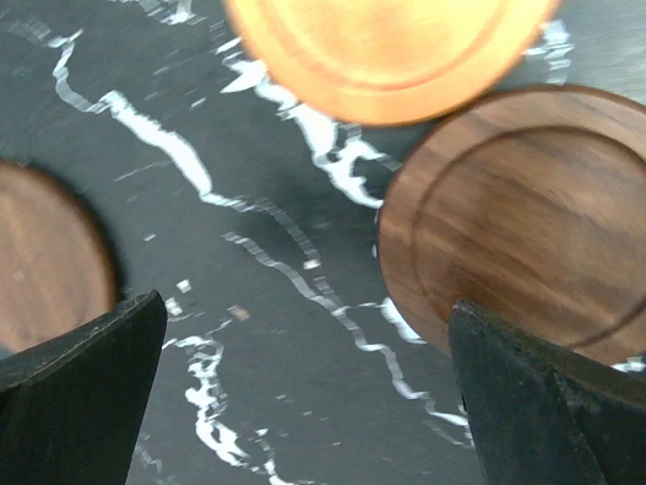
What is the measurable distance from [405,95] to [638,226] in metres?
0.07

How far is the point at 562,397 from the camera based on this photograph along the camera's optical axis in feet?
0.27

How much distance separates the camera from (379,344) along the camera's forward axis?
0.17 metres

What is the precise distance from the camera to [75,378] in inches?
3.66

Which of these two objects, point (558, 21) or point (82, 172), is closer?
point (558, 21)

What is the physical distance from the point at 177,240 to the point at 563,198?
0.419 feet

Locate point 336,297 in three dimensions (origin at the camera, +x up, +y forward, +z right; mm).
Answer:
(-19, 168, 5)

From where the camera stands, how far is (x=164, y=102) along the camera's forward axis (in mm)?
158

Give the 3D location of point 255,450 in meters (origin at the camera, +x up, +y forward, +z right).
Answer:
(-0.090, 0.206, -0.029)

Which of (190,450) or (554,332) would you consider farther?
(190,450)

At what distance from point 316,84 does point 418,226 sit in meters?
0.05

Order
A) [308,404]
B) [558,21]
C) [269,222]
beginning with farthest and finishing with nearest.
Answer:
1. [308,404]
2. [269,222]
3. [558,21]

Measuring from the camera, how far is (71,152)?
175mm

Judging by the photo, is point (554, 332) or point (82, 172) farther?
point (82, 172)

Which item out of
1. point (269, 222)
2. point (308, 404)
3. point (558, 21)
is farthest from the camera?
point (308, 404)

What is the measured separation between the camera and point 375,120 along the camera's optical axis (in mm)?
136

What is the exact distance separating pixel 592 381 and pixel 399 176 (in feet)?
0.24

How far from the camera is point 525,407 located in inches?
3.76

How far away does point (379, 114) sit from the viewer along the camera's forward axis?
0.14 meters

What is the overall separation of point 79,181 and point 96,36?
0.175ft

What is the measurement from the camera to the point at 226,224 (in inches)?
6.65

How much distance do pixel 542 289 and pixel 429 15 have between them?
8.2 cm

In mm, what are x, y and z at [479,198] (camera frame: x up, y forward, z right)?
(12, 136, 44)
